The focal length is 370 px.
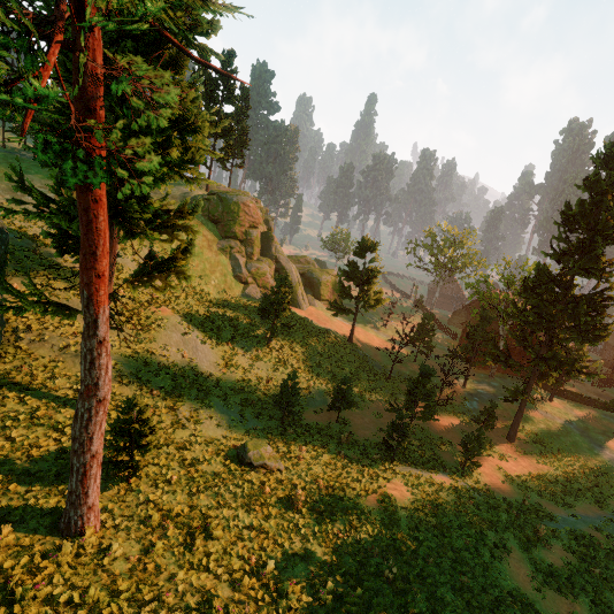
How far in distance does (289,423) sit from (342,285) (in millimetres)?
17991

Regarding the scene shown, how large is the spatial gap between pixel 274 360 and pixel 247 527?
54.8 feet

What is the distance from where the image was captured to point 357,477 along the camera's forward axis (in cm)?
1973

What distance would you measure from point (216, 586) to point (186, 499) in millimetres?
3955

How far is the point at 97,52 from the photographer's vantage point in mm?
7877

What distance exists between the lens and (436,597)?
13.4 m

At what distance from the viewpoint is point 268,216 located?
210ft

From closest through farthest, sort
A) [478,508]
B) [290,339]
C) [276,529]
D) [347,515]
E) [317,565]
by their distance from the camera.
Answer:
1. [317,565]
2. [276,529]
3. [347,515]
4. [478,508]
5. [290,339]

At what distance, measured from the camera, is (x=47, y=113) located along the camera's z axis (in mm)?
4309

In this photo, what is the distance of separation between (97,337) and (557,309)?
31377 millimetres

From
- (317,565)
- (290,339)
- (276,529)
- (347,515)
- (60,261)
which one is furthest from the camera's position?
(290,339)

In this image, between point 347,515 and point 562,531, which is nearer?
point 347,515

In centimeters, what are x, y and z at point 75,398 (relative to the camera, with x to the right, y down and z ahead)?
(-1032, 412, 1699)

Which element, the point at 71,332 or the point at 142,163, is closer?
the point at 142,163

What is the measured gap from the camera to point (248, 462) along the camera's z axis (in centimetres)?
1707

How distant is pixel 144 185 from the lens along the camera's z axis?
731 cm

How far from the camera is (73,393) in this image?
17208mm

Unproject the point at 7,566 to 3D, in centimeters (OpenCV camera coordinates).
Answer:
(-743, 647, 942)

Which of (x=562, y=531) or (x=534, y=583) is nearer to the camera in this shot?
(x=534, y=583)

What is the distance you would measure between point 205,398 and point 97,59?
17.1m

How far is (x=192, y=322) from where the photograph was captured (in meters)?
28.4

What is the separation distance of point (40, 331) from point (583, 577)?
30.3 meters

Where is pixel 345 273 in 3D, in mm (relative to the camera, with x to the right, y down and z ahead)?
(4072, -3457, 38040)
